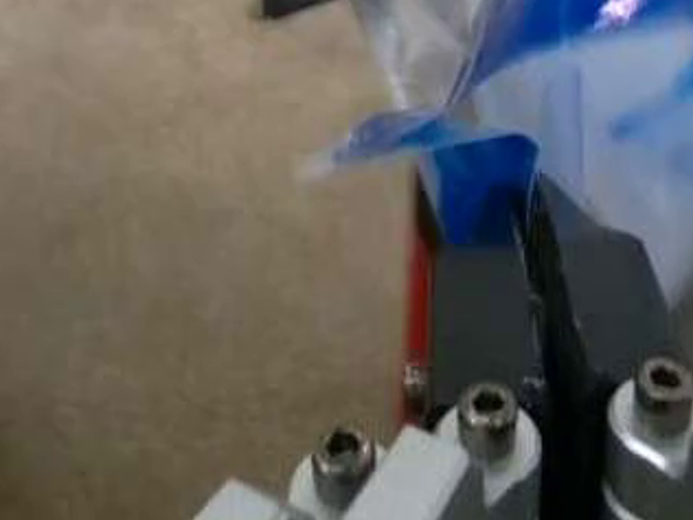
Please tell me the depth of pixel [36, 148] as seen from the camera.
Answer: around 65 cm
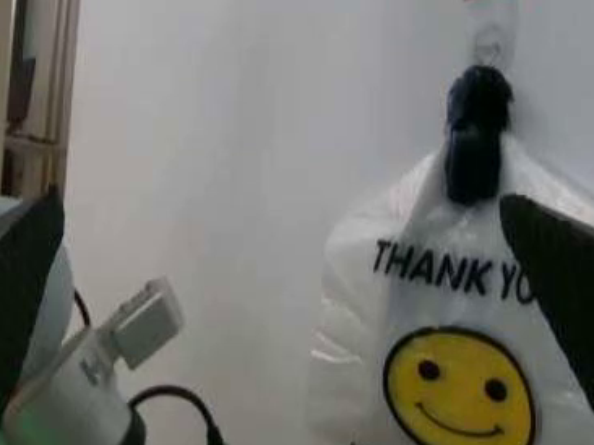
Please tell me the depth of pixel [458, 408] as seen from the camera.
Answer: around 48 cm
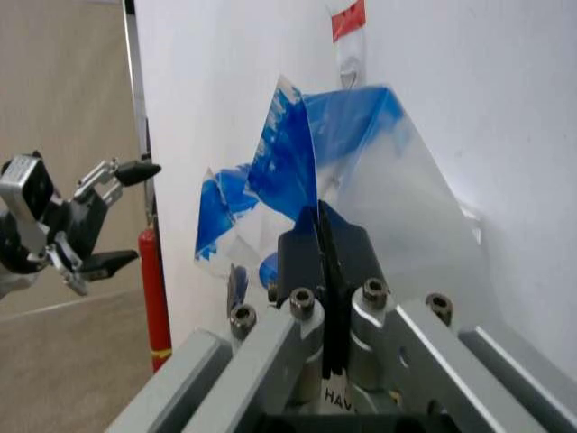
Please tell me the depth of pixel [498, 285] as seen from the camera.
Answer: around 28 cm
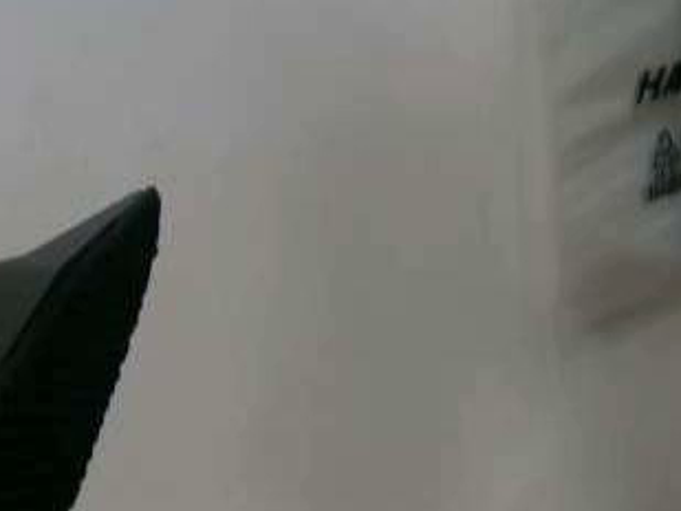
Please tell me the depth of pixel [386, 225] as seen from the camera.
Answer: around 47 cm
